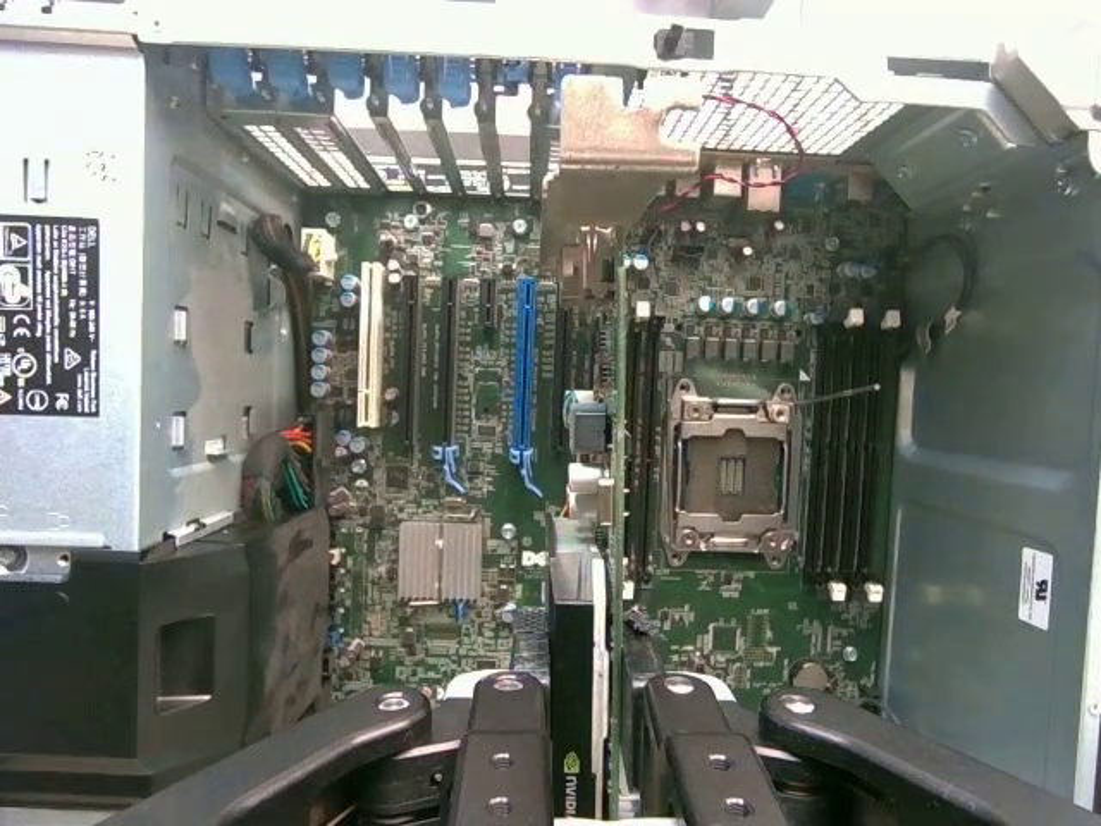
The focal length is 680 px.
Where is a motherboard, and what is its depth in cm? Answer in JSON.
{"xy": [468, 382], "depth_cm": 36.7}
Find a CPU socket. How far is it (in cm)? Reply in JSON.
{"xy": [731, 448], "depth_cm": 37.0}
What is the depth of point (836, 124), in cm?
29.4
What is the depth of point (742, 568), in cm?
37.6
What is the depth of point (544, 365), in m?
0.367
